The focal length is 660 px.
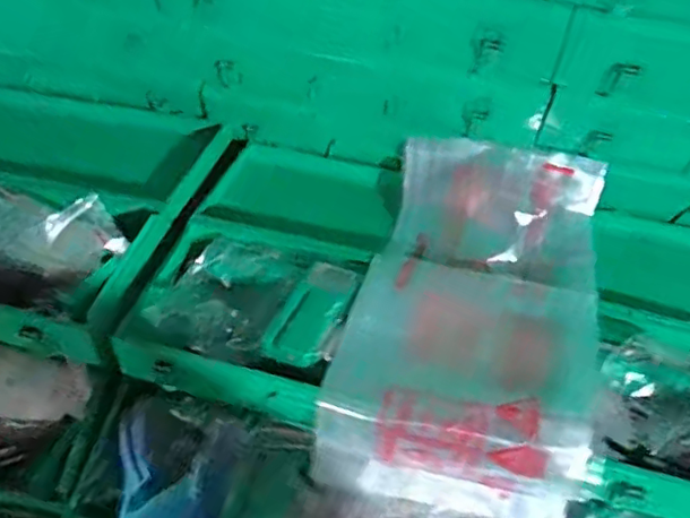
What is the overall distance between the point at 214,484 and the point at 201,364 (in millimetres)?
99

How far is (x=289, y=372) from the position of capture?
1.689 ft

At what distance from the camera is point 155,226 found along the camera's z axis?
607mm

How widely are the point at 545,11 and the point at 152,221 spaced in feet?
1.244

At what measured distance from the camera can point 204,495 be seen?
540 millimetres

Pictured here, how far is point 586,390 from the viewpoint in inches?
19.55

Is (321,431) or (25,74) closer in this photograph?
(321,431)

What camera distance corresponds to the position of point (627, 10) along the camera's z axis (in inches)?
18.99

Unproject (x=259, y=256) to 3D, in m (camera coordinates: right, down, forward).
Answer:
(-0.079, -0.003, 0.606)

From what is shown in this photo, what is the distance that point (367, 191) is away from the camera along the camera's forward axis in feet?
2.334

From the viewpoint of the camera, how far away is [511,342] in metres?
0.536

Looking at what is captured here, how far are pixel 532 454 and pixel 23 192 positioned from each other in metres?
0.526

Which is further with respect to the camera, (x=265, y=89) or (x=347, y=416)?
(x=265, y=89)

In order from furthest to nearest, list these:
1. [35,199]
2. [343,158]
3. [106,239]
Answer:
1. [343,158]
2. [35,199]
3. [106,239]

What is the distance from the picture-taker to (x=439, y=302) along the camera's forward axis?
0.564 meters

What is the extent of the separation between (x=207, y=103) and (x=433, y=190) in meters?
0.258

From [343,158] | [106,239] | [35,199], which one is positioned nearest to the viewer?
[106,239]

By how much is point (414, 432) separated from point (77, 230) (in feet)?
1.076

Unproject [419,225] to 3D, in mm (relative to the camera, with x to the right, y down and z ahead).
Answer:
(74, -33, 657)

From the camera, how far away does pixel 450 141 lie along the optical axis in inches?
25.10

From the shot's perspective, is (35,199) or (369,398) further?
(35,199)

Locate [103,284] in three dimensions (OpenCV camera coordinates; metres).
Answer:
(-0.203, 0.021, 0.553)

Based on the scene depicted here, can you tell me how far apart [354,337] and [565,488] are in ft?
0.627
